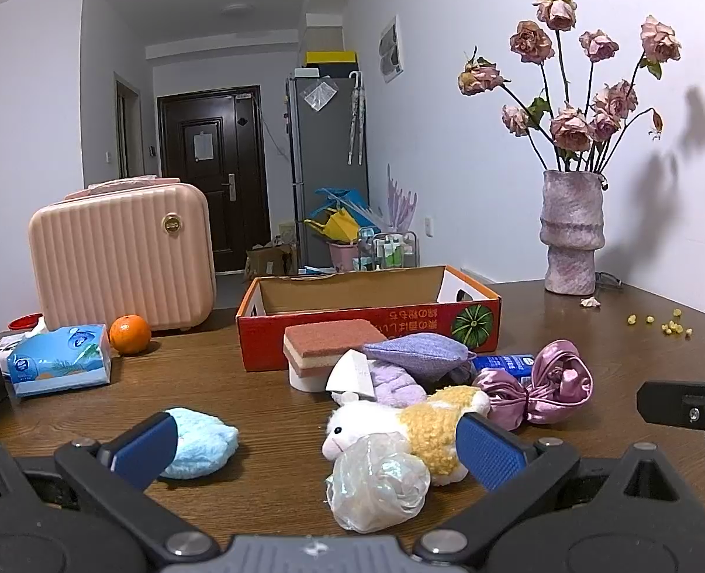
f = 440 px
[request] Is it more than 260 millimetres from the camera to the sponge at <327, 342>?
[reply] Yes.
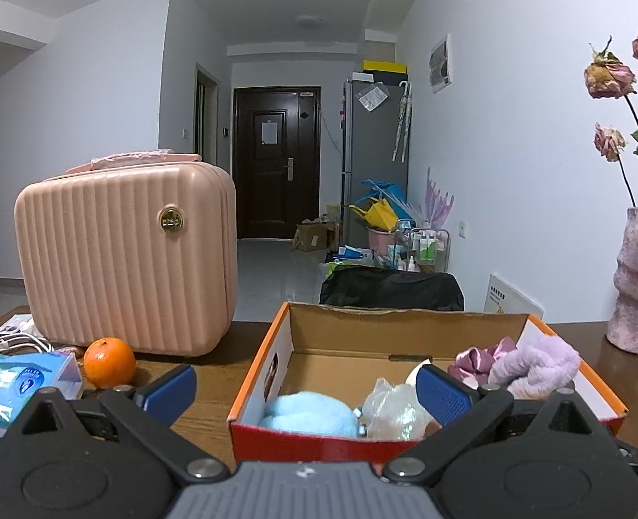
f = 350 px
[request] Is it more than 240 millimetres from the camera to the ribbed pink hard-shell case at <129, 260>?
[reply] Yes.
